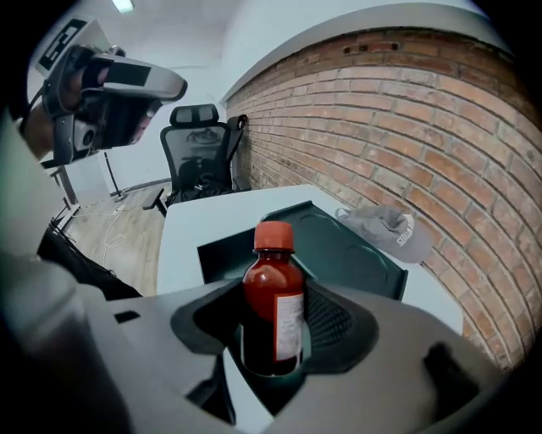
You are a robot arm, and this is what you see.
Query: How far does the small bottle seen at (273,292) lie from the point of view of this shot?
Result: It's 77 mm away.
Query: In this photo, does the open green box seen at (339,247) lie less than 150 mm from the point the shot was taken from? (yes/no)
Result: No
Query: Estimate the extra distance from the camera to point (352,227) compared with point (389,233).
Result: Point (352,227) is farther by 64 mm.
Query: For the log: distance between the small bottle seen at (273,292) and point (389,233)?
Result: The distance is about 302 mm.
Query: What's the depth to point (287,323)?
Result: About 72 mm.
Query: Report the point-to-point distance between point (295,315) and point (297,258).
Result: That's roughly 104 mm.
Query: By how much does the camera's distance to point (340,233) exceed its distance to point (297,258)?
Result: 47 mm.
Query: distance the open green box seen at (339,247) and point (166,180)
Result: Straight line: 3283 mm.
